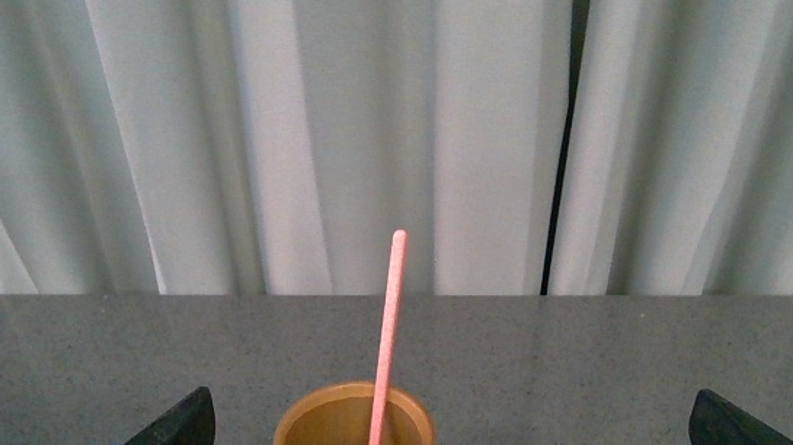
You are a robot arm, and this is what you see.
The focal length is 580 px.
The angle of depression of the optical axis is 22 deg.
